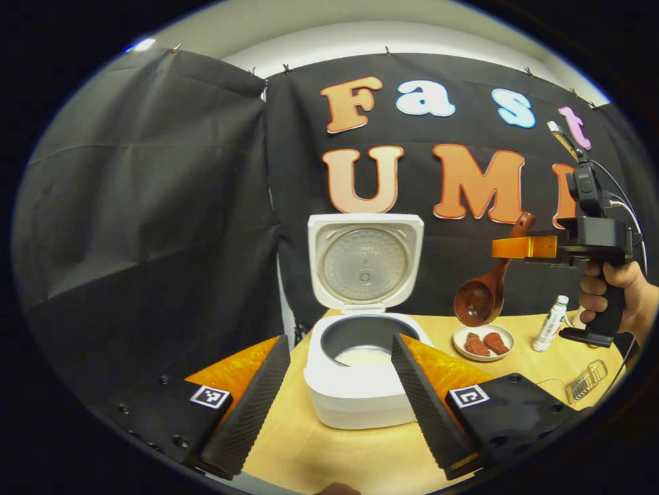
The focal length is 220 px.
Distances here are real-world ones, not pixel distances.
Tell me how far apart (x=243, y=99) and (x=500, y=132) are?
1.155 metres

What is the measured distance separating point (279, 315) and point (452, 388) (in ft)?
3.594

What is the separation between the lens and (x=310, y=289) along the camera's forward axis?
1.097m

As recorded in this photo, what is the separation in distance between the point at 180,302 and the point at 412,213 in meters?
0.887

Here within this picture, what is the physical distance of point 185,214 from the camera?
0.606 metres

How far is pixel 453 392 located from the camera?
0.061m

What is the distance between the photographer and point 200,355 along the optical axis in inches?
23.76

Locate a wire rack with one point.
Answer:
[588, 381]

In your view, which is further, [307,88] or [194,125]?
[307,88]

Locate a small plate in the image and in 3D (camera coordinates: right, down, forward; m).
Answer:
(483,342), at (0.457, 0.320, 0.479)

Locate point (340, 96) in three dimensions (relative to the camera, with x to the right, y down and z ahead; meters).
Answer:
(0.040, -0.793, 0.791)

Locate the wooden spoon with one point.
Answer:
(480, 300)

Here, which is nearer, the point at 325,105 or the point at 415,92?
the point at 415,92

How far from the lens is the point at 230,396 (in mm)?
66

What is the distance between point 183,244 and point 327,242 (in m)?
0.497

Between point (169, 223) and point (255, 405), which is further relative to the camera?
point (169, 223)

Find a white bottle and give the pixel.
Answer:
(550, 323)

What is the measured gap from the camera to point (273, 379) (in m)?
0.103

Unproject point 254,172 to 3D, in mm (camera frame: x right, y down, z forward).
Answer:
(-348, -389, 918)

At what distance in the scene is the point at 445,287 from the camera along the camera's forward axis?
753 mm

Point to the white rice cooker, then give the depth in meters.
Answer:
(352, 399), 0.219 meters

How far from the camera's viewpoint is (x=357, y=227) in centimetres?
43.9
